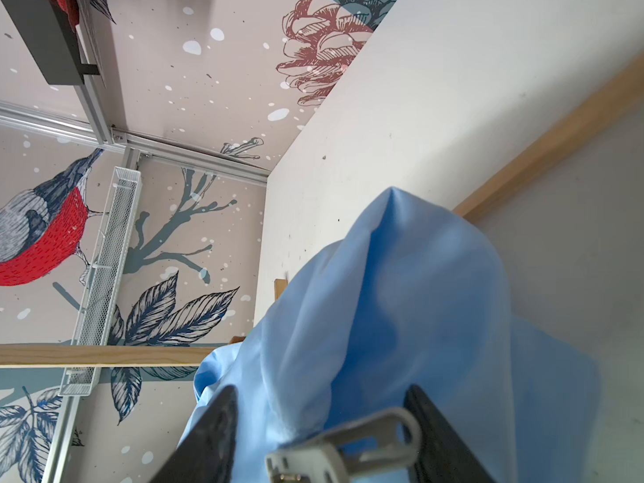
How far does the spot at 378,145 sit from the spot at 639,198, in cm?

Around 24.7 cm, point to point.

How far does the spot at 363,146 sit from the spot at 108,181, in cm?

Around 69.8 cm, point to point.

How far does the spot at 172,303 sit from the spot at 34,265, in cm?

Around 29.9 cm, point to point.

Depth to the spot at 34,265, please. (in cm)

Roughly 65.8 cm.

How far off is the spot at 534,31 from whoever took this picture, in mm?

Estimated at 202 mm.

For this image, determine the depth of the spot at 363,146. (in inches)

The spot at 363,146 sits about 15.4 in away.

